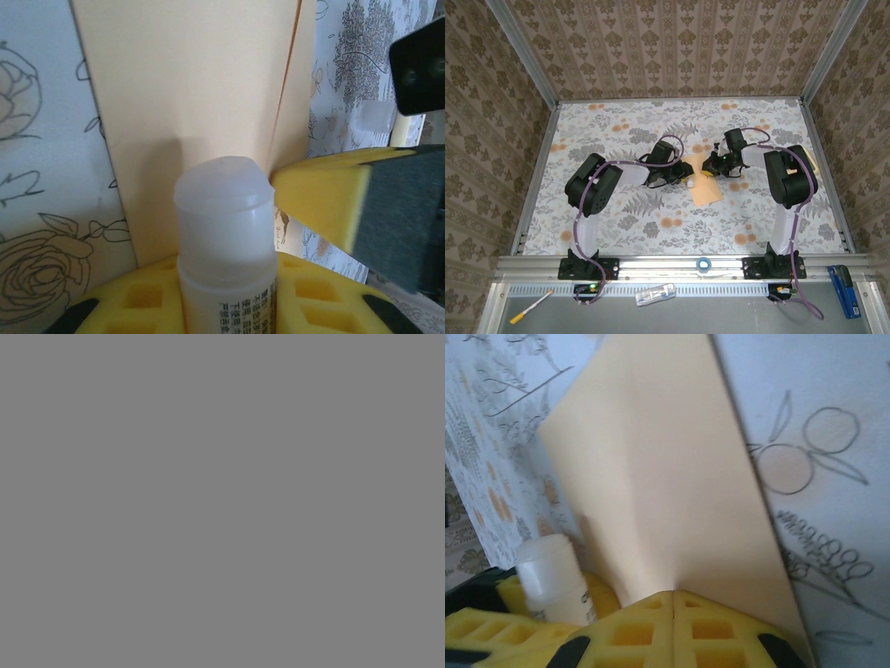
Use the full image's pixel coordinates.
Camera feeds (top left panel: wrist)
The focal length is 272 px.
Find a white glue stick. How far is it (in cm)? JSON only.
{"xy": [223, 230], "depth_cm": 5.3}
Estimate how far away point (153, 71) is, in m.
0.069
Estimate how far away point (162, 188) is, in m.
0.080
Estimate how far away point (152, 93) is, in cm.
7.0
